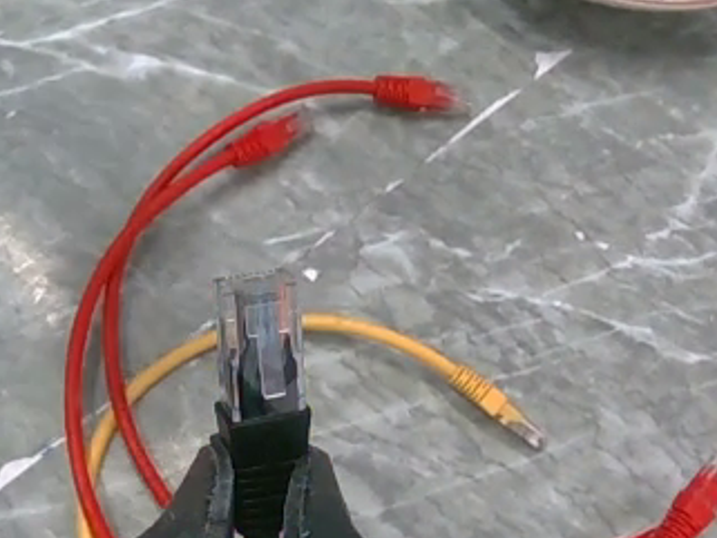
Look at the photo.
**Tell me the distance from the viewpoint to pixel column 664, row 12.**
18.0 in

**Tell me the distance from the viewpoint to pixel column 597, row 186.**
16.0 in

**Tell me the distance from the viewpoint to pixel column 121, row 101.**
14.9 in

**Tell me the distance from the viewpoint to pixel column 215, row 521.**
4.0 in

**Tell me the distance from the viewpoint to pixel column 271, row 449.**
5.1 in

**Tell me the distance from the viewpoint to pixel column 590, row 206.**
15.8 in

